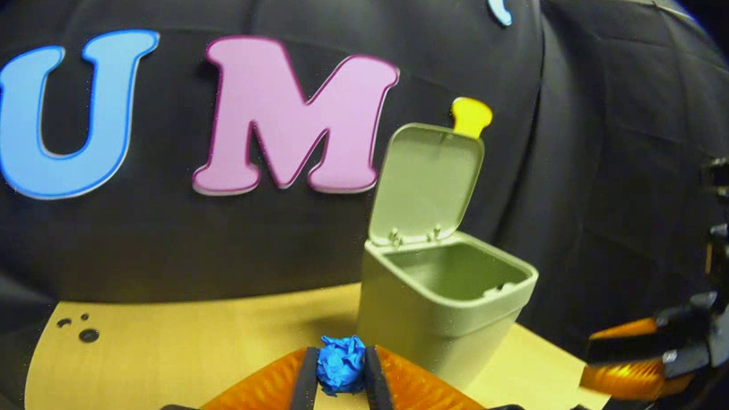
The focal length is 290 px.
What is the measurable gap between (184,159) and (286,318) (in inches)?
16.31

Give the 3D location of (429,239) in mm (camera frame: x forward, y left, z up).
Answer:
(465, -108, -63)

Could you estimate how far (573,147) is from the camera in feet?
2.526

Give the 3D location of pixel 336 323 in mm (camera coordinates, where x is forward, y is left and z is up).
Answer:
(557, 55, -283)

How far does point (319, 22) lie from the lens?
0.407m

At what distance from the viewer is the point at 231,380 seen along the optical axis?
0.350 metres

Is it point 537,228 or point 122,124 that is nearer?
point 122,124

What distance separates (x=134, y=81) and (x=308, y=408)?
0.497 meters

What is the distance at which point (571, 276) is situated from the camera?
78.8cm

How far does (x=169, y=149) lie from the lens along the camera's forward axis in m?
0.371

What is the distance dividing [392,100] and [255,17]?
31.7 centimetres

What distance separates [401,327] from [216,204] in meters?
0.373

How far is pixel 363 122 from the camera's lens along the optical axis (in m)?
0.526

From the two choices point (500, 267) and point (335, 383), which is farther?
point (500, 267)

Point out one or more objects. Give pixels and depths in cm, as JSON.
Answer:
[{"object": "desk", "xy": [165, 349], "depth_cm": 37.3}, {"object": "green garbage bin", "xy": [444, 313], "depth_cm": 25.1}, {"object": "crumpled blue paper", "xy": [341, 363], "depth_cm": 11.9}]

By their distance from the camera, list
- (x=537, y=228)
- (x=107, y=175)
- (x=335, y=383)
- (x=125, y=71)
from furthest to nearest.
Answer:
(x=537, y=228) → (x=107, y=175) → (x=125, y=71) → (x=335, y=383)

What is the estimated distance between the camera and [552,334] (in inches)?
32.11

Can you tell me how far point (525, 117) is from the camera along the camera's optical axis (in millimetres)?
784
